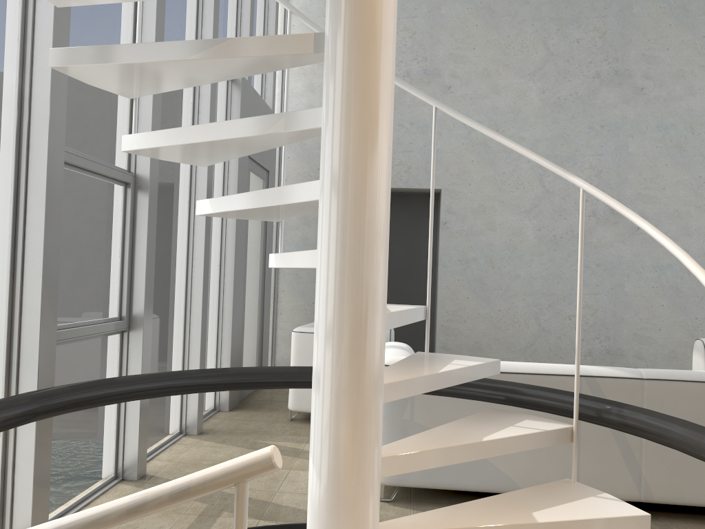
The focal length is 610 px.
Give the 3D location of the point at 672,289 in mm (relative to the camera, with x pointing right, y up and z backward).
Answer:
(3396, -267, -6484)

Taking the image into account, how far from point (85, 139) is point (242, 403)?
116 inches

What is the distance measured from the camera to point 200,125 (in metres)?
2.00

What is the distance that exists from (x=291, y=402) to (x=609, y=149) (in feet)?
14.5

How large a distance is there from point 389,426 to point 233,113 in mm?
2970

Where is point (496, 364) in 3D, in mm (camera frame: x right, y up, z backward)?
(577, -400, -2453)

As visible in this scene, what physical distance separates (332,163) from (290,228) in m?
5.28

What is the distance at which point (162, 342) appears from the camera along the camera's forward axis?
376 centimetres

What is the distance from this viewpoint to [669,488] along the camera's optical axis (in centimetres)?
289

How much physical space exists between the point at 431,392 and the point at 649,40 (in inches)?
222

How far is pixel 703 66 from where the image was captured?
256 inches

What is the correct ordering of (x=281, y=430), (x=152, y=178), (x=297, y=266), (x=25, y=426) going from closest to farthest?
(x=297, y=266), (x=25, y=426), (x=152, y=178), (x=281, y=430)

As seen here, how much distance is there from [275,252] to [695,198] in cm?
456

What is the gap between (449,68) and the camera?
674 cm

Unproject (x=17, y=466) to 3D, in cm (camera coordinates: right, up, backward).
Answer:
(-127, -76, -231)

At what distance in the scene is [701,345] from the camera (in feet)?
16.3

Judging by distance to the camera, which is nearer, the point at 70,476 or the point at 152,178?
the point at 70,476

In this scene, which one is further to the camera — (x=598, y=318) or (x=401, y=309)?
(x=598, y=318)

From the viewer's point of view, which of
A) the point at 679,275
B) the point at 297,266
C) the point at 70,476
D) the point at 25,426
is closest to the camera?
the point at 297,266

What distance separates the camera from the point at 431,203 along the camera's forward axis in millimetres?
2627

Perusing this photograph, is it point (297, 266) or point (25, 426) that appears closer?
point (297, 266)

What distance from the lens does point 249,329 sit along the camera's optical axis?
18.1 ft

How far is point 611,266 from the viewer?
6546 mm
